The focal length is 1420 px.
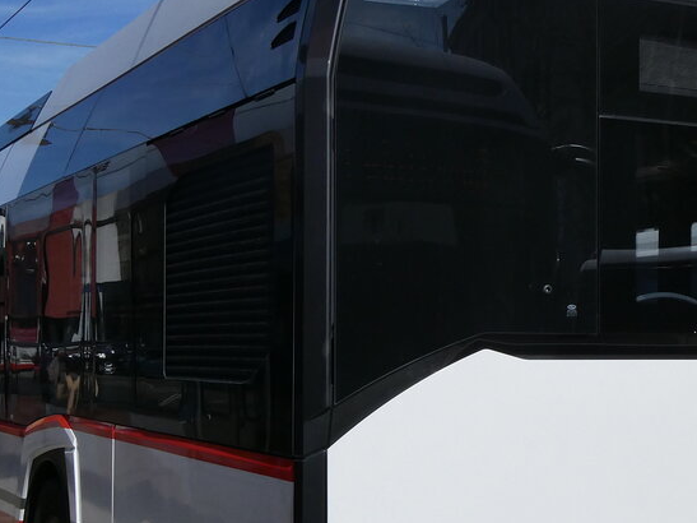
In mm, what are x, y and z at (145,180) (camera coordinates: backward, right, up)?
(-5751, -802, 320)

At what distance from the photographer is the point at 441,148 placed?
14.3ft

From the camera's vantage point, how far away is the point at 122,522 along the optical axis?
19.1 ft

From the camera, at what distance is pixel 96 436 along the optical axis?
631 cm

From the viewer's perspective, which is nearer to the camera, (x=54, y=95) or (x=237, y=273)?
(x=237, y=273)

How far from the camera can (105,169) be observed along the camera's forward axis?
6.39 m

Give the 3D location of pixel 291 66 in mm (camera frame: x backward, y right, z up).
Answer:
(-4394, -173, 593)

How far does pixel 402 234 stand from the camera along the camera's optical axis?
428 cm

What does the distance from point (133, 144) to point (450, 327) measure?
2220 millimetres

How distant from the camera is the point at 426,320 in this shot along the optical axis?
4.27m

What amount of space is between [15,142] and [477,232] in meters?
5.04

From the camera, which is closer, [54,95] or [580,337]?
[580,337]

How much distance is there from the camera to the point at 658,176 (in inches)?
183

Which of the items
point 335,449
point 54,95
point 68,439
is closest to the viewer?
point 335,449

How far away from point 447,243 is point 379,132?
0.39 metres

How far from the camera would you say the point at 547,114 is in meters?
4.50

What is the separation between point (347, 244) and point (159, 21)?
228 centimetres

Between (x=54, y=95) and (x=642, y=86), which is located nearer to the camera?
(x=642, y=86)

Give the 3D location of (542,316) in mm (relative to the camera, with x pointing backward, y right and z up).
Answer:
(-4421, 607, -173)

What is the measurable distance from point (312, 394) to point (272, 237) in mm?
534

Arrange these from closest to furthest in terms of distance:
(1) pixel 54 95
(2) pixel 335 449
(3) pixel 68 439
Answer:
(2) pixel 335 449 < (3) pixel 68 439 < (1) pixel 54 95

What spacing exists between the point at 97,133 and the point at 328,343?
9.44 ft

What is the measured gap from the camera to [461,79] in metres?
4.40
